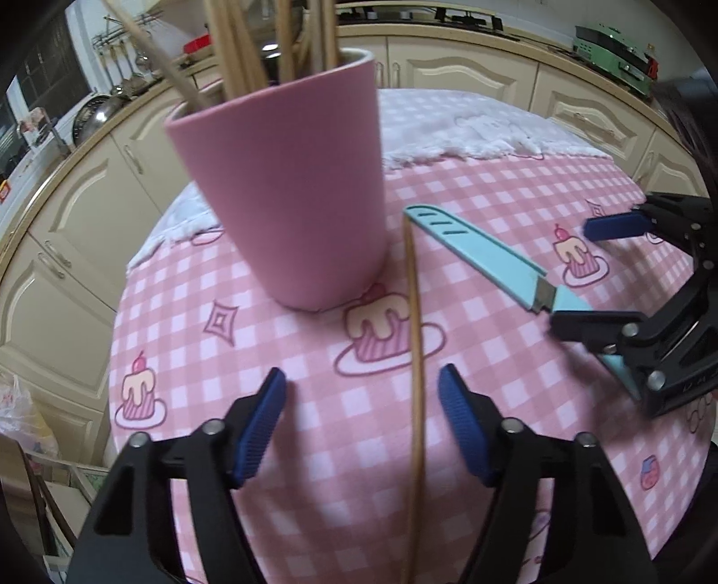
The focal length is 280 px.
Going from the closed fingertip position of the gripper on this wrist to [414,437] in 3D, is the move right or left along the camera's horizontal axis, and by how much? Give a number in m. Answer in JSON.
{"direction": "right", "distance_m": 0.023}

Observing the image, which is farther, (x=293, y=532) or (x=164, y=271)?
(x=164, y=271)

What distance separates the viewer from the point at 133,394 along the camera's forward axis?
0.125 m

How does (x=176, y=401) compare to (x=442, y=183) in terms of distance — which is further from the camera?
(x=442, y=183)

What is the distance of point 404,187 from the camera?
18.8 cm

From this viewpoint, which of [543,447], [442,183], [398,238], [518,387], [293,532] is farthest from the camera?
[442,183]

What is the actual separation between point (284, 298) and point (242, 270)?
0.046 metres

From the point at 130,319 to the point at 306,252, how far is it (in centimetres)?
16.2

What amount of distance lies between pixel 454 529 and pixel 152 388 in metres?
0.180

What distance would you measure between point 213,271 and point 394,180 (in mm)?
145

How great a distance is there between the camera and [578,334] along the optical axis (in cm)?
10.0

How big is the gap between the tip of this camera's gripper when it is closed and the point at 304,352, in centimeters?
3.0

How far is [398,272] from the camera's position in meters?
0.151

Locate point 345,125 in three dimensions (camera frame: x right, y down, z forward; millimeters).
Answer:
(-5, -52, 70)

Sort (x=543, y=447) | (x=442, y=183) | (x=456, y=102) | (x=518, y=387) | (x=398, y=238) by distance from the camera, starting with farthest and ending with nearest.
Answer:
1. (x=456, y=102)
2. (x=442, y=183)
3. (x=398, y=238)
4. (x=518, y=387)
5. (x=543, y=447)

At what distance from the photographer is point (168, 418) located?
11.8 centimetres

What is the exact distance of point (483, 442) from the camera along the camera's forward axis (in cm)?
6.8

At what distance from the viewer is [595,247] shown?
14.9 centimetres

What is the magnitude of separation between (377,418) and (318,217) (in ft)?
0.285

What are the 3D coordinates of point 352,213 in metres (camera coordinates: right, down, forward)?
(-0.004, -0.033, 0.101)

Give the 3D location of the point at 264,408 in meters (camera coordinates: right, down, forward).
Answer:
(-0.035, 0.039, 0.091)

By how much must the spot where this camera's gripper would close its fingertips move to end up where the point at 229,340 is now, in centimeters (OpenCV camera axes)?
(-7.2, -1.3, 0.9)

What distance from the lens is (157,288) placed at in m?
0.164

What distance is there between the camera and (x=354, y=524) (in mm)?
90

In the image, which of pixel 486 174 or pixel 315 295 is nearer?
pixel 315 295

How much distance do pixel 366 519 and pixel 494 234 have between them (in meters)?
0.174

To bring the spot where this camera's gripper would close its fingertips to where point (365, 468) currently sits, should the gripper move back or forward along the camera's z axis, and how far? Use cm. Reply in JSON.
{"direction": "back", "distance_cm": 2.7}
